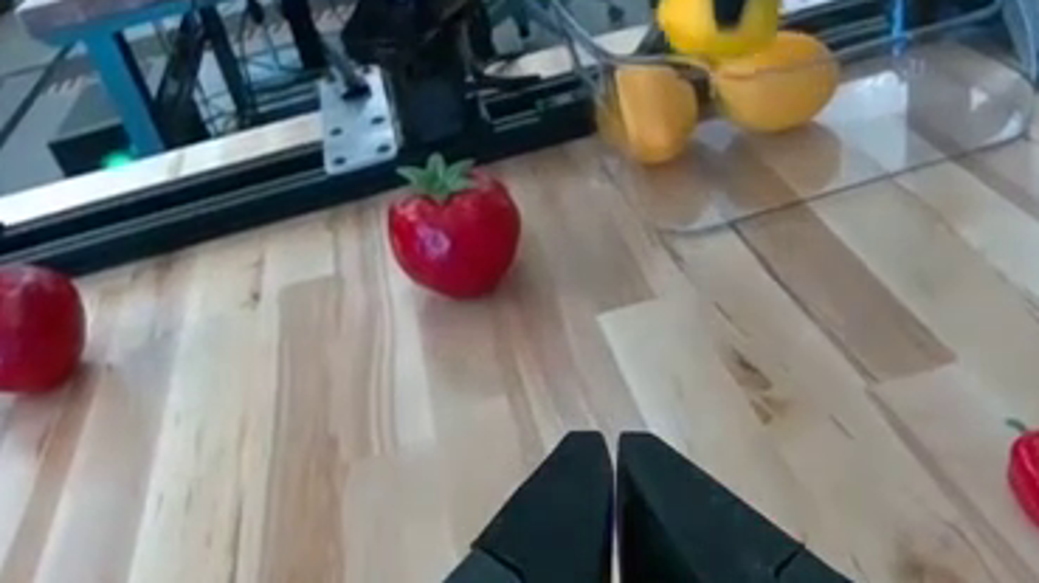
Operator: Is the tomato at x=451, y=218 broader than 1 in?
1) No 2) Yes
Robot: 2
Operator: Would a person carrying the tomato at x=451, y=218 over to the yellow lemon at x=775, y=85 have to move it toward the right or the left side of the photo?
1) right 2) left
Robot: 1
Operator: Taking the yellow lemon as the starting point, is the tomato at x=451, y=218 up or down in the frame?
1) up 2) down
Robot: 2
